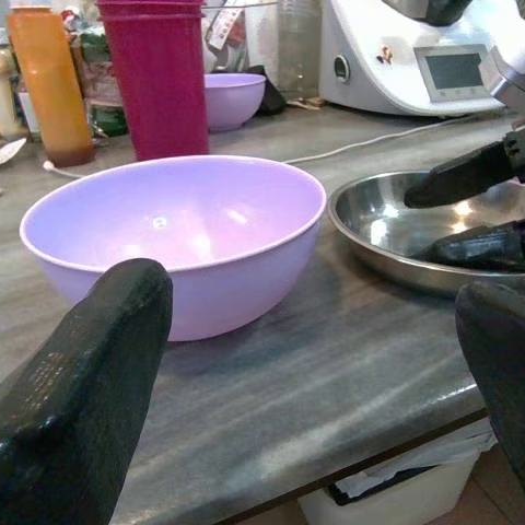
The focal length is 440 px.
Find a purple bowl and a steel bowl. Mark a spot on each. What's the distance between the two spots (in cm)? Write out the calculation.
Purple bowl: pixel (176, 235), depth ≈ 26.9 cm
Steel bowl: pixel (389, 224), depth ≈ 30.2 cm
Offset across the image ≈ 13.9 cm
Depth offset = 30.2 − 26.9 = 3.3 cm
Total distance = √(offset across the image² + depth offset²) = √(13.9² + 3.3²) = 14.3 cm
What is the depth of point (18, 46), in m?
0.428
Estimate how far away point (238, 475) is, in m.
0.156
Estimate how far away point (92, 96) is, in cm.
56.1
